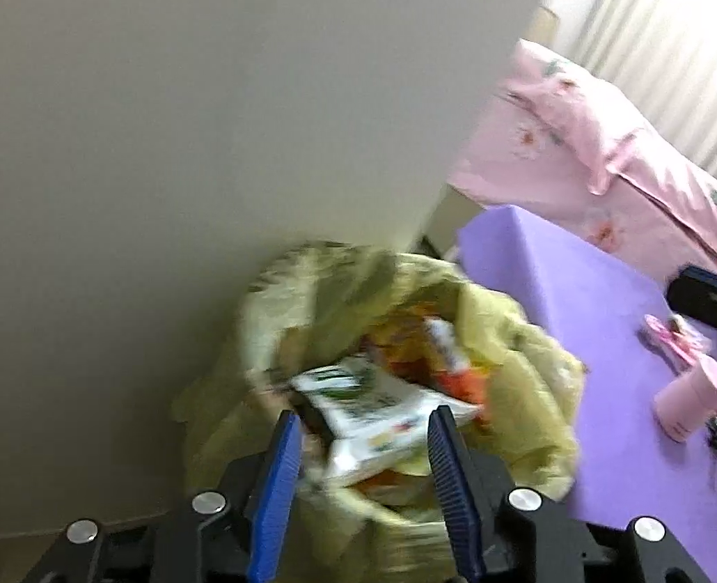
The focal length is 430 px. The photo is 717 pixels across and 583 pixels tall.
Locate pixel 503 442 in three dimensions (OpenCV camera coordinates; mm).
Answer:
(97, 99, 261)

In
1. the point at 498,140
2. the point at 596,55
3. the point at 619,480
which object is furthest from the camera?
the point at 596,55

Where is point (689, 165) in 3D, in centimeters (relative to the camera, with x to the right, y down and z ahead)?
(70.4, -28.5, 68.5)

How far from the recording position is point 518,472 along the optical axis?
0.236 meters

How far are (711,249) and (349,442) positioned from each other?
83.6 centimetres

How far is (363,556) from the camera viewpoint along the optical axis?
6.81 inches

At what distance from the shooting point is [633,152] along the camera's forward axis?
753 millimetres

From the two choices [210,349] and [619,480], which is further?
[210,349]

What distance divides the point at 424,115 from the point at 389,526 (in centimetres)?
22.7

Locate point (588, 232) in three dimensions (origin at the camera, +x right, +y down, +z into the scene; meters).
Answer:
(0.513, -0.139, 0.856)

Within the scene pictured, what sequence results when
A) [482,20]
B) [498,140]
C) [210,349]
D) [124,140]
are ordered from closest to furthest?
1. [124,140]
2. [482,20]
3. [210,349]
4. [498,140]

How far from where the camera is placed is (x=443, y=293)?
334 millimetres

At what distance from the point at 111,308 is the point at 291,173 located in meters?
0.138

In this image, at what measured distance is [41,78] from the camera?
0.125 metres

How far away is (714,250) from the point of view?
0.621 metres

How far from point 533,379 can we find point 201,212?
23.0cm

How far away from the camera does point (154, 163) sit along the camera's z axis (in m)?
0.187

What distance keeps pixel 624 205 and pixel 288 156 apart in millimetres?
825

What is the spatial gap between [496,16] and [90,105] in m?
0.221

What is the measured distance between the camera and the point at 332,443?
0.674ft

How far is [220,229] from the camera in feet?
0.778

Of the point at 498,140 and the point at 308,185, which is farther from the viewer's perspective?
the point at 498,140

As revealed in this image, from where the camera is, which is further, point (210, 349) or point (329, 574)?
point (210, 349)
